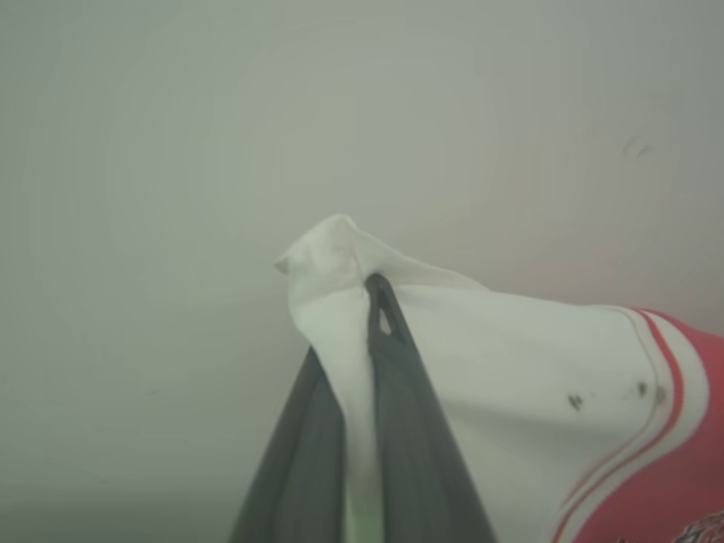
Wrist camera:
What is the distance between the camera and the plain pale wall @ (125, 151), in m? Roughly 0.237 metres.
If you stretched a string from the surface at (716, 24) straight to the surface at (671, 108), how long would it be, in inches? approx 2.1 inches
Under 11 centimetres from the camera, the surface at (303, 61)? No
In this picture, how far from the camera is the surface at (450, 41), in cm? That's 20.5 centimetres.
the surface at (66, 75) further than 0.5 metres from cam No
